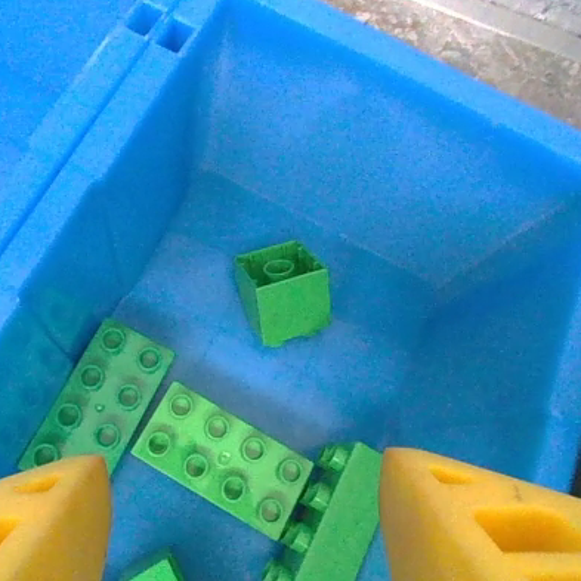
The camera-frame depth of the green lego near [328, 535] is 0.201 metres.
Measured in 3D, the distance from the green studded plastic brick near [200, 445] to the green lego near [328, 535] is 0.056 metres.
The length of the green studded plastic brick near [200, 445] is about 0.062 metres.
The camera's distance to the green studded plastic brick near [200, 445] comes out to 0.218 metres.
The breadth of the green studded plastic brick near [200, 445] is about 0.030 metres.
